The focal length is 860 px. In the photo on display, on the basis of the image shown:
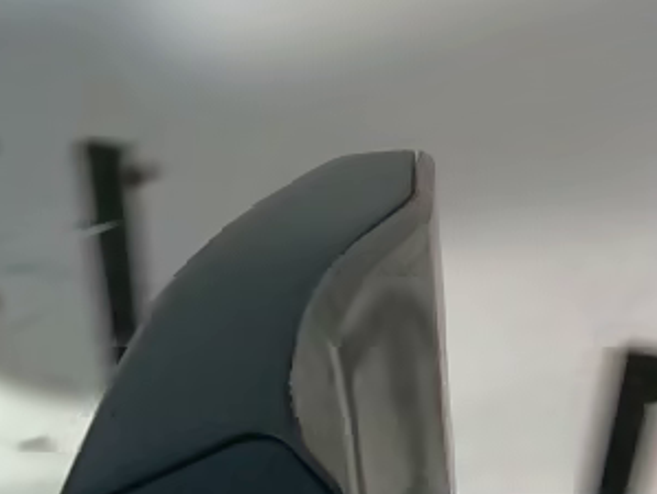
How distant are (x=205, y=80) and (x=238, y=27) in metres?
0.02

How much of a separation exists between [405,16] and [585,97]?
5.8cm

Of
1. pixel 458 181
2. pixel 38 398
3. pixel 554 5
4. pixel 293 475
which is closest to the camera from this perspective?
pixel 293 475

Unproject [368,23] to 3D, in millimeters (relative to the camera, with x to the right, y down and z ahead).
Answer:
(12, -67, 256)

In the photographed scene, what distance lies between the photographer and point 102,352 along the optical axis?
0.35 meters

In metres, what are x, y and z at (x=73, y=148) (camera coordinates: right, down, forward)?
(-0.088, -0.035, 0.312)

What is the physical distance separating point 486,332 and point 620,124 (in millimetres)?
85

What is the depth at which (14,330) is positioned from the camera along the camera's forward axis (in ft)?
1.18

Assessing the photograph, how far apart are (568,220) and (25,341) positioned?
0.737 ft

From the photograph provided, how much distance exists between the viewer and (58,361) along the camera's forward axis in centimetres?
36.0

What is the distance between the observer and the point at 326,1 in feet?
0.84

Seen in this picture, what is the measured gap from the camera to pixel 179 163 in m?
0.30

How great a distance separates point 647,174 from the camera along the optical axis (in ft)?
0.81

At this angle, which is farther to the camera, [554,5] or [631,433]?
[631,433]

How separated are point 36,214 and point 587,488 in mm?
225

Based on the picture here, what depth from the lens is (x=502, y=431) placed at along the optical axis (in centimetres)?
30.2

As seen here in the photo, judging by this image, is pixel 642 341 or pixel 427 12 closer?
pixel 427 12

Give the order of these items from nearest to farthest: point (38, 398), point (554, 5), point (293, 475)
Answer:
point (293, 475)
point (554, 5)
point (38, 398)

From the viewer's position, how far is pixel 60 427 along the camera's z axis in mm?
376

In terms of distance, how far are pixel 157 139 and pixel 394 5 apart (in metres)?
0.10

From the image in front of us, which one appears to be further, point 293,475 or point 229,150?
point 229,150

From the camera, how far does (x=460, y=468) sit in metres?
0.31

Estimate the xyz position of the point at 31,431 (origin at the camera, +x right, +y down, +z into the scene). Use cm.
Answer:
(-12.6, 7.9, 38.4)
